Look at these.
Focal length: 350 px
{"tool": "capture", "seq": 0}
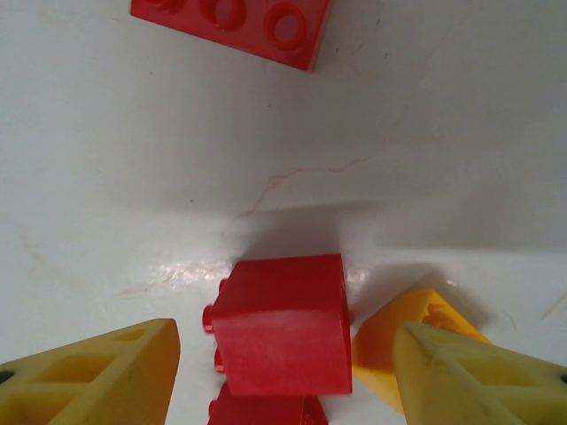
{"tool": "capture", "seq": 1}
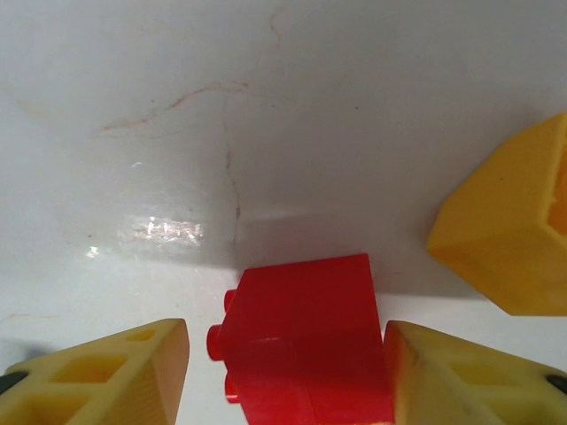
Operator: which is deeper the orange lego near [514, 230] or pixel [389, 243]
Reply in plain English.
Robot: It's pixel [389, 243].
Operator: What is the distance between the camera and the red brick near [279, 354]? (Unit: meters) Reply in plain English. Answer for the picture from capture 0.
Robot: The depth is 0.102 metres.
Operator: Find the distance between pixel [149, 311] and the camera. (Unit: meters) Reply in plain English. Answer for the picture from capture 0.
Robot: I'd estimate 0.143 metres.
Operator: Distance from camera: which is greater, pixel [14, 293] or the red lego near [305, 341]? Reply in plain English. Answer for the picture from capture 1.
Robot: Pixel [14, 293] sits farther back.
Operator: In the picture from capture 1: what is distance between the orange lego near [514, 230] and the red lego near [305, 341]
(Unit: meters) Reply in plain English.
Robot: They're about 0.049 metres apart.
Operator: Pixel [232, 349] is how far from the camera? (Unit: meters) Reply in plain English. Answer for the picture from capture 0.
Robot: 0.104 metres or so.
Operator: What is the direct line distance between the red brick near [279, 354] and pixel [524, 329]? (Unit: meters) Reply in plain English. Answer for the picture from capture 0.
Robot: About 0.087 metres apart.
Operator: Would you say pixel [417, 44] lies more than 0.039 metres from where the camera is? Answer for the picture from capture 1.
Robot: yes
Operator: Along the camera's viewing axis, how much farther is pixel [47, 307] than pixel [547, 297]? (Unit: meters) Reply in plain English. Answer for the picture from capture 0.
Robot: 0.037 metres.
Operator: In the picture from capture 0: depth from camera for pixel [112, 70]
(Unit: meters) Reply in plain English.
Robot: 0.111 metres or so.
